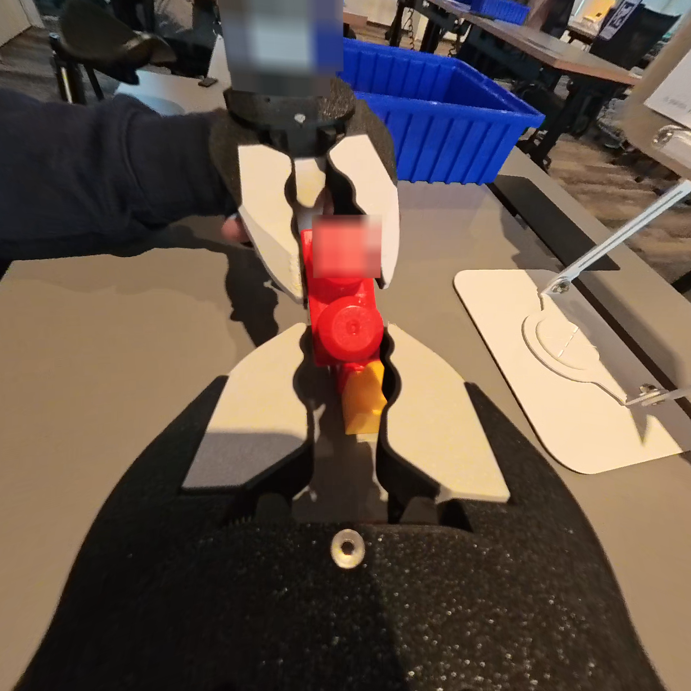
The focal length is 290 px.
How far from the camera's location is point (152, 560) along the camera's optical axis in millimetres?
51

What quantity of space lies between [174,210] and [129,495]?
258mm

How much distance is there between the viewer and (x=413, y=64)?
0.530m

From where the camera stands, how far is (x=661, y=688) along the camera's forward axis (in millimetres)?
41

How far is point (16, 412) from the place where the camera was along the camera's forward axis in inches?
7.12

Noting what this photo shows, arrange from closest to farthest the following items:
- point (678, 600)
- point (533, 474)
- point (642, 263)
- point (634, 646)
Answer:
point (634, 646)
point (533, 474)
point (678, 600)
point (642, 263)

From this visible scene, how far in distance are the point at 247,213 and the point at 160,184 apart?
5.93 inches

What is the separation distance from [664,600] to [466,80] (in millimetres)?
728

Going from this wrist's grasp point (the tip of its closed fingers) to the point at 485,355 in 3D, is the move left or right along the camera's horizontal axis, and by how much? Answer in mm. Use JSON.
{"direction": "right", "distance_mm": 132}

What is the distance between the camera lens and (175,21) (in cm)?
136.3

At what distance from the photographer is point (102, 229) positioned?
0.245 meters

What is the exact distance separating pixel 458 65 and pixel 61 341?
2.464ft

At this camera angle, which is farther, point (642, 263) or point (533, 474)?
point (642, 263)

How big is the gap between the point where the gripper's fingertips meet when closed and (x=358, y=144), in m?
0.105

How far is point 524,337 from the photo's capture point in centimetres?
29.0

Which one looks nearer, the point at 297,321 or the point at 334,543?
the point at 334,543

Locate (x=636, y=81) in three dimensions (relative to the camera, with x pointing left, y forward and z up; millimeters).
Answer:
(-1720, 1716, 1565)

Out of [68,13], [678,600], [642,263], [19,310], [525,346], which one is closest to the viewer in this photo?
[678,600]

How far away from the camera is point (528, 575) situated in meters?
0.048

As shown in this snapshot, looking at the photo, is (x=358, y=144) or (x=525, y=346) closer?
(x=358, y=144)

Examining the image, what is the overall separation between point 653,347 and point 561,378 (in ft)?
0.516

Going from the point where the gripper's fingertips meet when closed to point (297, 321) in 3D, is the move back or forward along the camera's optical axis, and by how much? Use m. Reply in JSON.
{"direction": "forward", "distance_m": 0.116}

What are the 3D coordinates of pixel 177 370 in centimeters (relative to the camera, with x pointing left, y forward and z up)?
(12.5, 21.5, -1.9)

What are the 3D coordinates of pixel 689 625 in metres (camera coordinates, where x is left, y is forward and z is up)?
(-0.212, 0.178, -0.172)

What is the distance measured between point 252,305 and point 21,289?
0.176 meters

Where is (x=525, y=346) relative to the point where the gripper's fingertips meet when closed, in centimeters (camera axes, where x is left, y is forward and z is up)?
(-17.8, 14.3, -0.8)

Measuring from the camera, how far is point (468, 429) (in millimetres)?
78
